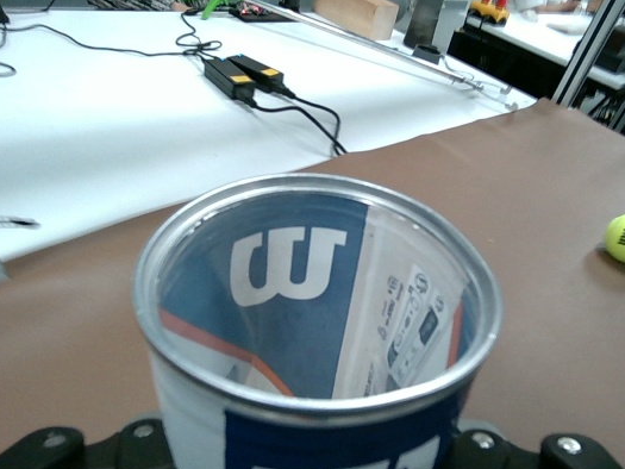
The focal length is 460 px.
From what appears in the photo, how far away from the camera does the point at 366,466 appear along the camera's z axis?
8.2 cm

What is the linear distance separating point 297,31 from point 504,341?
36.68 inches

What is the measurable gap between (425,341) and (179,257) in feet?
0.23

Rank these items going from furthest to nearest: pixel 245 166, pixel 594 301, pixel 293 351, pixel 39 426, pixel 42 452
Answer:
1. pixel 245 166
2. pixel 594 301
3. pixel 39 426
4. pixel 293 351
5. pixel 42 452

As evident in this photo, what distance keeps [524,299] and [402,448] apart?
18.57 inches

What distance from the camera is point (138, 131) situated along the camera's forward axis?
64.1 cm

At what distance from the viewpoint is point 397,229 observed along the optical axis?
0.13 meters

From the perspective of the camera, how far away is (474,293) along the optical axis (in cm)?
10.9

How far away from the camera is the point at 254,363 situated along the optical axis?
0.15m

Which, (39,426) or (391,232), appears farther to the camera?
(39,426)

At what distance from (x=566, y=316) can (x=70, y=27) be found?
3.121 feet

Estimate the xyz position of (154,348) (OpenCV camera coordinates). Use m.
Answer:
(-0.028, 0.020, 0.084)

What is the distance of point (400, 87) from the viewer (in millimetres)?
959

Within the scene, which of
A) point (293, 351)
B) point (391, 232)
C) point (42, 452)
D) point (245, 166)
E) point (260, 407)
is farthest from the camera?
point (245, 166)

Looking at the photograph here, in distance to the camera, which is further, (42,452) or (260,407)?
(42,452)

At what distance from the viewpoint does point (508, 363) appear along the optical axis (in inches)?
16.67

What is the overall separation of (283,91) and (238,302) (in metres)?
0.72

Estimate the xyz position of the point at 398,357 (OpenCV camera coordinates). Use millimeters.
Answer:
(26, 37, 138)

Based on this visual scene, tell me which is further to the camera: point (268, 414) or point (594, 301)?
point (594, 301)

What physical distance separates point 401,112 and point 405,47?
46.0cm

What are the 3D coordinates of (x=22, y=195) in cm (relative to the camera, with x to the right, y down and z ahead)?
(-30.1, -4.0, 49.7)

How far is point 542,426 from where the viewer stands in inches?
14.83

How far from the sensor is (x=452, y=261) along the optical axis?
0.386 feet
